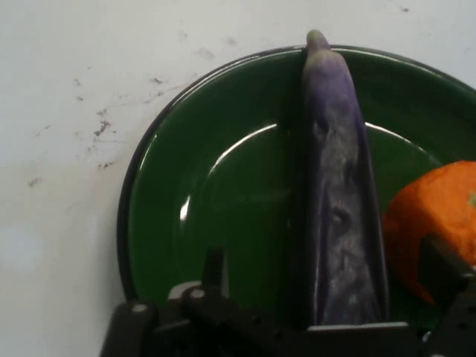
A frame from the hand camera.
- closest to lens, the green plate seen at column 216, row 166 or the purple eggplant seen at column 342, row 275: the purple eggplant
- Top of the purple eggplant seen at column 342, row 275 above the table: 45 mm
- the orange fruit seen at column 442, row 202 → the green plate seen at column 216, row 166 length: 116 mm
